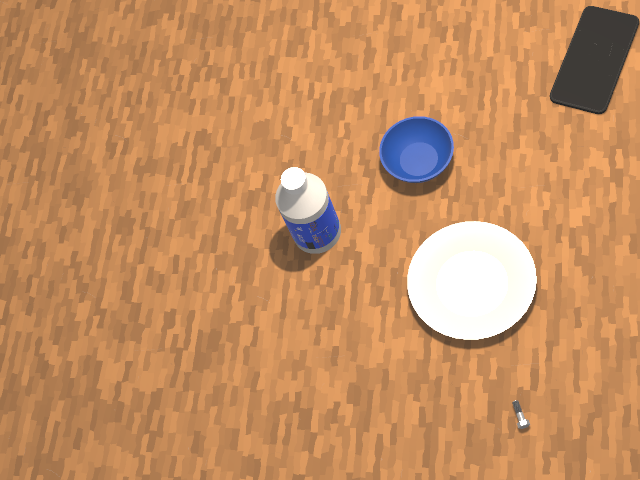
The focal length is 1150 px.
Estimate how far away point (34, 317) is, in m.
1.52
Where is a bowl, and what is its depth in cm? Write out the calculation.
Pixel: (416, 149)
Edge pixels: (391, 174), (441, 124)
Span in the image = √((441 - 391)² + (174 - 124)²) = 71 px
Physical span ≈ 9.2 cm
Depth = focal length × physical span / span in the image = 1150 × 9.2 / 71 = 149.0 cm
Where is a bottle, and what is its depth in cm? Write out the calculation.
Pixel: (308, 211)
Edge pixels: (285, 220), (329, 198)
Span in the image = √((329 - 285)² + (220 - 198)²) = 49 px
Physical span ≈ 6.0 cm
Depth = focal length × physical span / span in the image = 1150 × 6.0 / 49 = 140.8 cm
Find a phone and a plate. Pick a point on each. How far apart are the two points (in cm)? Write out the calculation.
Phone: pixel (594, 59), depth ≈ 151.1 cm
Plate: pixel (471, 280), depth ≈ 141.7 cm
Offset in the image plane ≈ 33.6 cm
Depth offset = 151.1 - 141.7 = 9.4 cm
Total distance = √(offset in the image plane² + depth offset²) = √(33.6² + 9.4²) = 34.9 cm
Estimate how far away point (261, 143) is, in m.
1.56
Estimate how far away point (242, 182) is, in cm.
154.5
